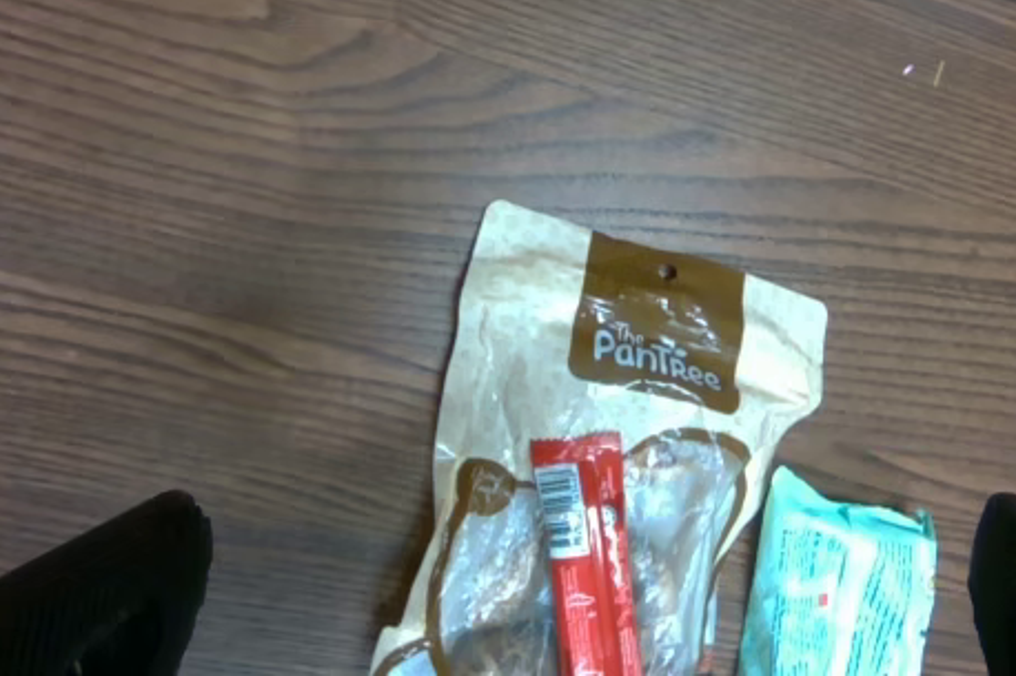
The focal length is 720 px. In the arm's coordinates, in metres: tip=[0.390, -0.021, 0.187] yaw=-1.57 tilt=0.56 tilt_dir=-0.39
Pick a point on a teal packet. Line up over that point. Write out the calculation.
Teal packet: at (848, 555)
Spot straight below the gripper: (469, 398)
Offset right in the picture ≈ 0.149 m
Offset up in the picture ≈ -0.064 m
Picture right, in the arm's axes = (cos(yaw), sin(yaw)) = (cos(-1.57), sin(-1.57)) = (0.001, -1.000)
Picture up, in the arm's axes = (-sin(yaw), cos(yaw)) = (1.000, 0.001)
Move = offset right × picture right + offset up × picture up = 0.149 × (0.001, -1.000) + (-0.064) × (1.000, 0.001) = (-0.064, -0.149) m
Target = tip + move = (0.390, -0.021) + (-0.064, -0.149) = (0.326, -0.170) m
Distance to move = √((-0.064)² + (-0.149)²) = 0.162 m
Lined up before the move (within 0.02 m)? 0.162 ≥ 0.02, so no
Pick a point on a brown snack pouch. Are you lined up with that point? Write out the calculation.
Brown snack pouch: at (626, 340)
Spot straight below the gripper: (469, 398)
Offset right in the picture ≈ 0.057 m
Offset up in the picture ≈ 0.022 m
Picture right, in the arm's axes = (cos(yaw), sin(yaw)) = (cos(-1.57), sin(-1.57)) = (0.001, -1.000)
Picture up, in the arm's axes = (-sin(yaw), cos(yaw)) = (1.000, 0.001)
Move = offset right × picture right + offset up × picture up = 0.057 × (0.001, -1.000) + 0.022 × (1.000, 0.001) = (0.022, -0.057) m
Target = tip + move = (0.390, -0.021) + (0.022, -0.057) = (0.412, -0.078) m
Distance to move = √(0.022² + (-0.057)²) = 0.061 m
Lined up (within 0.02 m)? 0.061 ≥ 0.02, so no
